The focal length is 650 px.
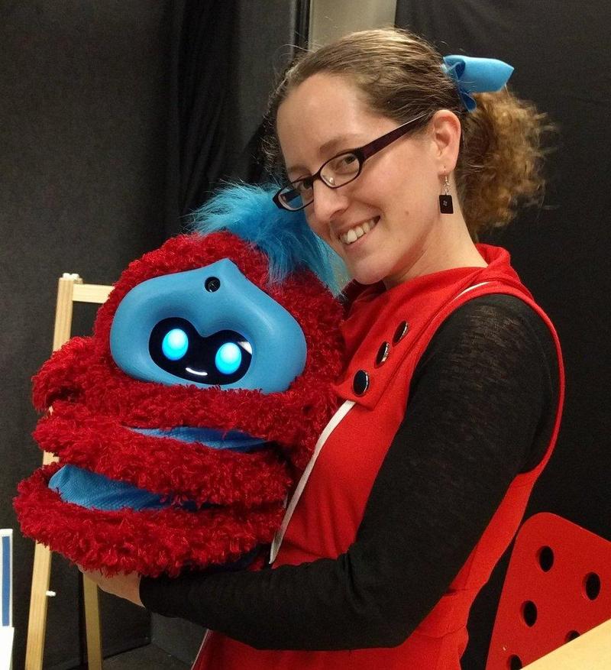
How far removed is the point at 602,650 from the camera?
2.35ft

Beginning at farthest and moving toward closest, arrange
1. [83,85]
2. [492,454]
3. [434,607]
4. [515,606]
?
[83,85] > [515,606] > [434,607] > [492,454]

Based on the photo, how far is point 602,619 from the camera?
3.70 ft

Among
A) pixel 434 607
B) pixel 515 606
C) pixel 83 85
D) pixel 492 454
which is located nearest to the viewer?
pixel 492 454

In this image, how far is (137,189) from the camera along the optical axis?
2018 millimetres

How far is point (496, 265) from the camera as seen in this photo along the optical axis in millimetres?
744

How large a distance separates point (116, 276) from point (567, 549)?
58.1 inches

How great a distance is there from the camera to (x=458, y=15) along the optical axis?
1674 mm

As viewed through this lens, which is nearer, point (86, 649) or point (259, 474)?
point (259, 474)

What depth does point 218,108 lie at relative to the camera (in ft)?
6.43

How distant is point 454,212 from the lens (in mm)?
829

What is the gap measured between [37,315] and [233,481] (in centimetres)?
135

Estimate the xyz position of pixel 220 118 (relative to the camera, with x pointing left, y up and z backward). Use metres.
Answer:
(0.26, 0.66, -1.96)

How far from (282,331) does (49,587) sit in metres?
1.34

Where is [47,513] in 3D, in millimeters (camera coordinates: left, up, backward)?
(299, -206, -748)

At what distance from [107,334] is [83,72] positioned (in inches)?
50.8

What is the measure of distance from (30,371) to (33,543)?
0.50 meters

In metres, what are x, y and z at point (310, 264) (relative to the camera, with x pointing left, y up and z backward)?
(-0.01, 0.10, -0.89)

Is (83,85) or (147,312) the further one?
(83,85)

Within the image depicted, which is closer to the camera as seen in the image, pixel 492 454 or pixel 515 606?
pixel 492 454

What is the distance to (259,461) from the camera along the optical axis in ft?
2.48

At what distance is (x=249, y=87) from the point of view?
6.48 ft

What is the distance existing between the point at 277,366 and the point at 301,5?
1541 millimetres
